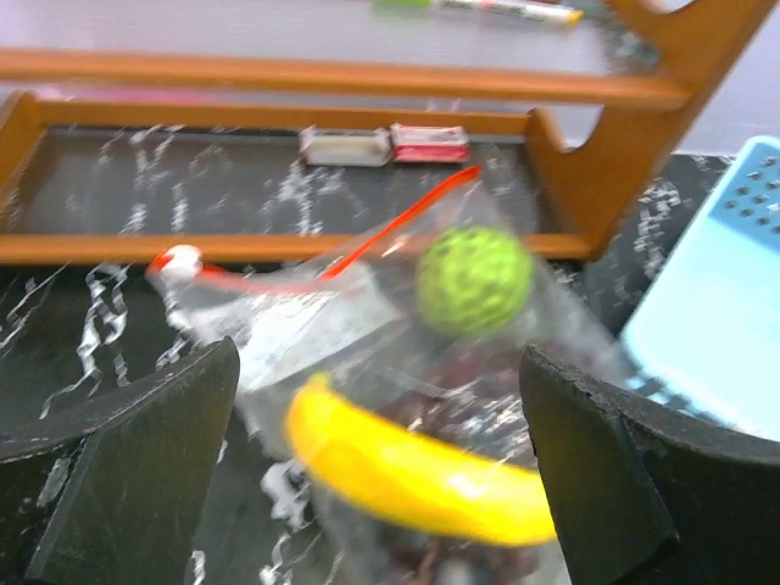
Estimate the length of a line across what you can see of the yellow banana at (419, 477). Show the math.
True size ≈ 13.2 cm
Edge pixels: (286, 415), (549, 539)
Apparent size = sqrt((549 - 286)^2 + (539 - 415)^2) = 291 px
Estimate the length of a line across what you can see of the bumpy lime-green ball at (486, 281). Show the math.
True size ≈ 7.5 cm
Edge pixels: (418, 281), (531, 281)
Apparent size = 531 - 418 = 113 px
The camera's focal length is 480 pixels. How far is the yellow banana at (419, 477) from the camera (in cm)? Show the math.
Distance = focal length * true size / apparent size = 480 * 13.2 / 291 = 21.8 cm
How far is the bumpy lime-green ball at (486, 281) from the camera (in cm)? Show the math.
Distance = focal length * true size / apparent size = 480 * 7.5 / 113 = 31.9 cm
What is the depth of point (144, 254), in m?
0.34
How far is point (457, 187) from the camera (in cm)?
37.1
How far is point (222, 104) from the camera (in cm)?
45.2
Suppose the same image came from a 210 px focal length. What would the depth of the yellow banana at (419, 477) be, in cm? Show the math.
Distance = focal length * true size / apparent size = 210 * 13.2 / 291 = 9.5 cm
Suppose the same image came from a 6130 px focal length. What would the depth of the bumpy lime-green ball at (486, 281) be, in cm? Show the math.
Distance = focal length * true size / apparent size = 6130 * 7.5 / 113 = 406.9 cm
